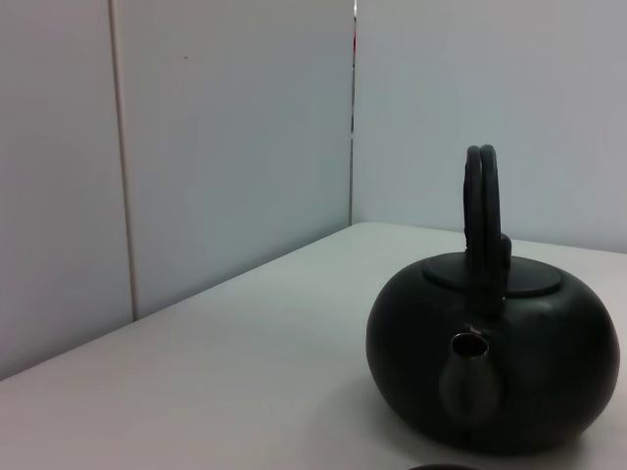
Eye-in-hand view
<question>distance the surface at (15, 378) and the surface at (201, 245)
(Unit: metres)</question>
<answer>~0.202 m</answer>
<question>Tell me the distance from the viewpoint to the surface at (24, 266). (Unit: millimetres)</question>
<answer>402 mm from the camera.</answer>
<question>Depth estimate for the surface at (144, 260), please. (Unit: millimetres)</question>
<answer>495 mm from the camera.</answer>
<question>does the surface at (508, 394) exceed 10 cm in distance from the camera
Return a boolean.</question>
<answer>True</answer>
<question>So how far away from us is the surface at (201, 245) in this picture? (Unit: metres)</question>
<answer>About 0.555 m from the camera.</answer>
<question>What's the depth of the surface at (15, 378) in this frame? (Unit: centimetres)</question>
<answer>Somewhere near 39.9 cm.</answer>
